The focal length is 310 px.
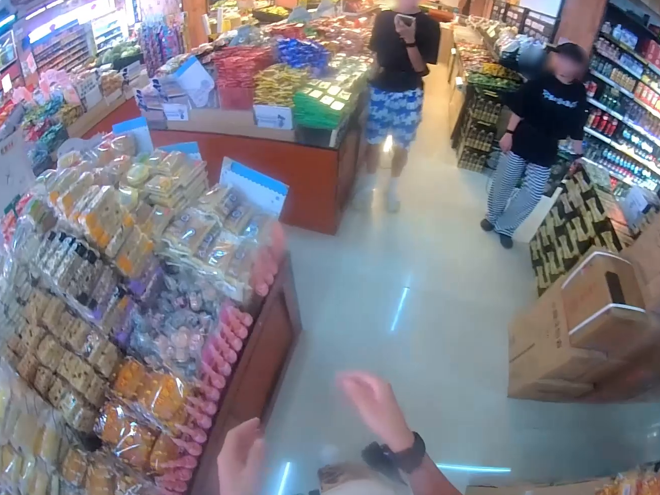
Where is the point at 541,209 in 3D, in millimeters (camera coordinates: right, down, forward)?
(2365, -449, 2870)

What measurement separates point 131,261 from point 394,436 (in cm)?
75.5

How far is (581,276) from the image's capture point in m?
0.99

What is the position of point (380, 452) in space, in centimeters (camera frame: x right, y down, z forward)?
(7.0, 31.2, 39.1)

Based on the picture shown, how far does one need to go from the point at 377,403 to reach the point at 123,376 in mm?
688

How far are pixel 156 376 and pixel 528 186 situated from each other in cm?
232.9

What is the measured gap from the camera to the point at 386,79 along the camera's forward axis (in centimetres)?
173.0

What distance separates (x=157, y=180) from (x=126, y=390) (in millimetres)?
619

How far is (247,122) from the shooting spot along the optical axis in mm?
1644

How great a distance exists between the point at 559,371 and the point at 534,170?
53.82 inches

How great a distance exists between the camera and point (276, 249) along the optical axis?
3.487 ft

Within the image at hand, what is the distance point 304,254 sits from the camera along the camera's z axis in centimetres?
222.7

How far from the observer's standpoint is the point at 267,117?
1.57 m

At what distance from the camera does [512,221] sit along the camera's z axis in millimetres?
2204

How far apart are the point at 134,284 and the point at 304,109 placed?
1232 millimetres

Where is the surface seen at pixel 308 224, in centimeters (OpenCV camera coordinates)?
(-15.0, -16.1, 218.3)

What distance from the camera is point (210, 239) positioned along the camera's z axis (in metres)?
0.88

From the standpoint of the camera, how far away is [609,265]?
890mm
